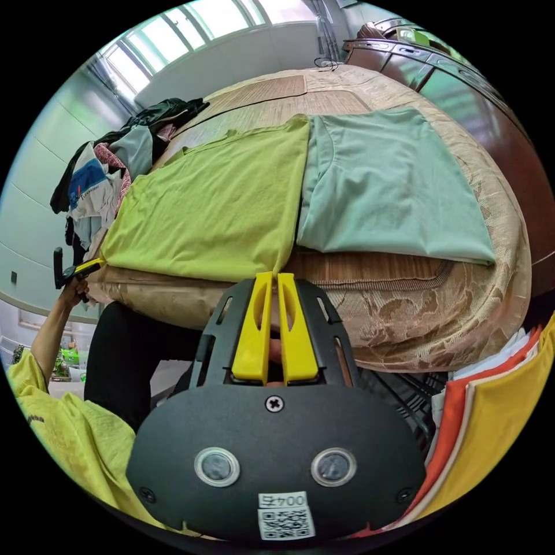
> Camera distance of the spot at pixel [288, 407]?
4.5 cm.
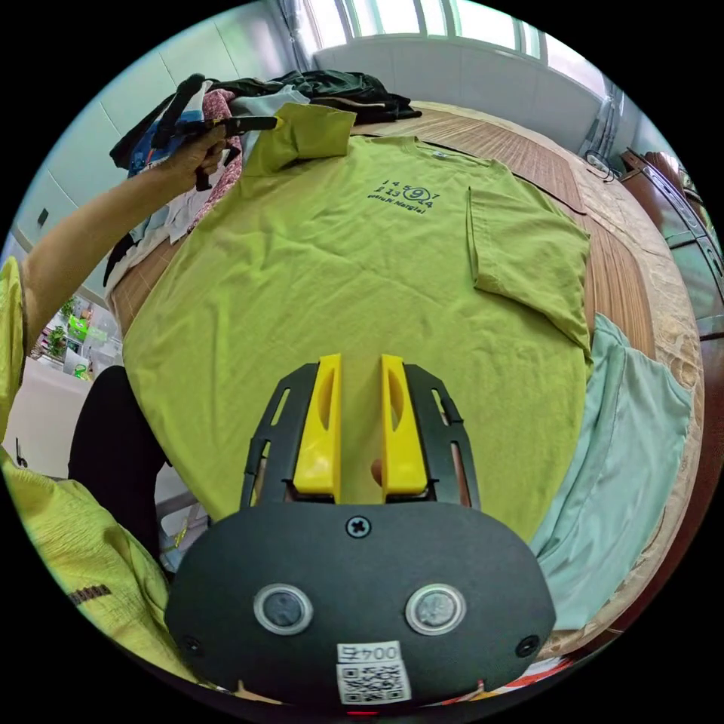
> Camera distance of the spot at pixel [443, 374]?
19.5 cm.
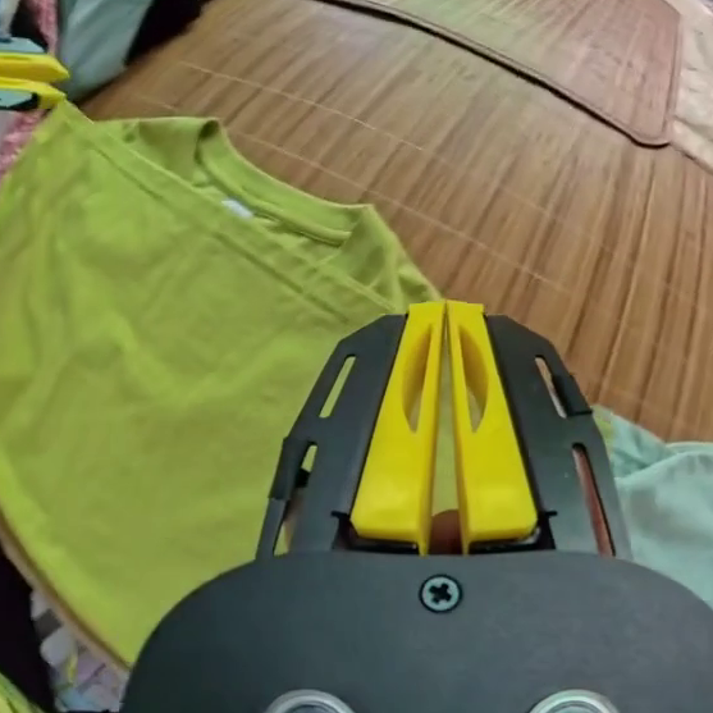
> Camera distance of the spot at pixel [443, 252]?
28.4 cm.
